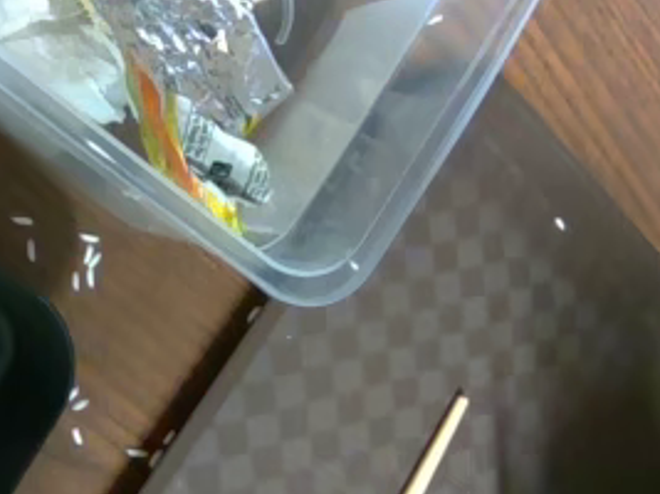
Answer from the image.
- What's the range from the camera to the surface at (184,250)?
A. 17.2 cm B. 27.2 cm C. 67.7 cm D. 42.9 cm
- B
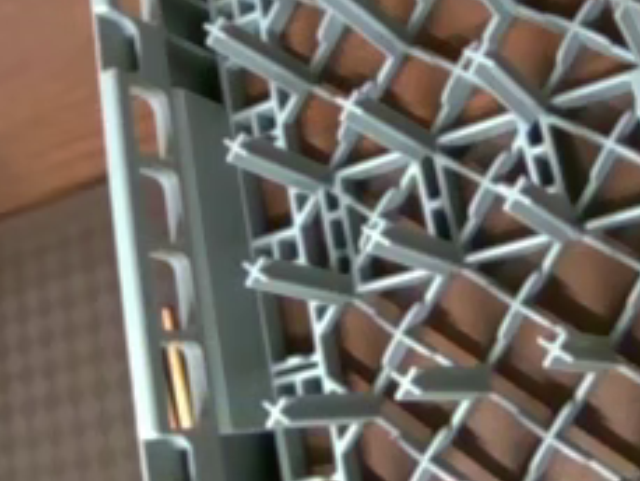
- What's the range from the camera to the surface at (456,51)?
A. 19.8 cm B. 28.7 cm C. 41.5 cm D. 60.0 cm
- C
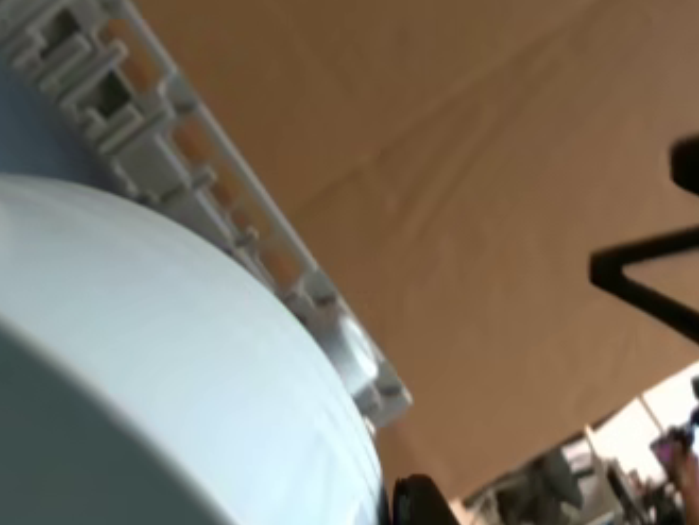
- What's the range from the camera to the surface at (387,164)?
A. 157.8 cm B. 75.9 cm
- B
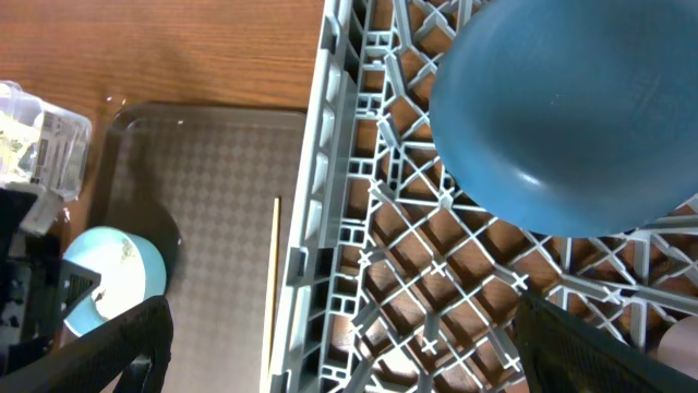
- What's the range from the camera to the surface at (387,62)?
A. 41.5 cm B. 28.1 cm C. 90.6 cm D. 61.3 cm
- B
